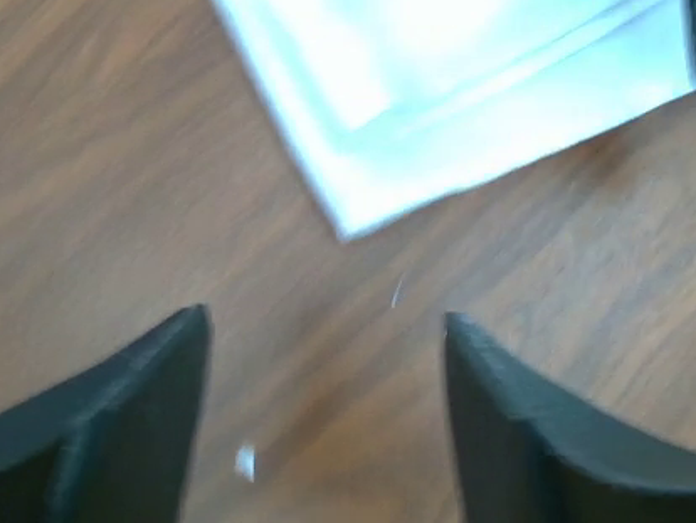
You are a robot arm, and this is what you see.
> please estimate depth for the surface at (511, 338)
0.254 metres
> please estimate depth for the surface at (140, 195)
0.252 metres
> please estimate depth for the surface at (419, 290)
0.254 metres
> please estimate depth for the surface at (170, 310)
0.250 metres
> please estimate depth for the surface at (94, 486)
0.086 metres
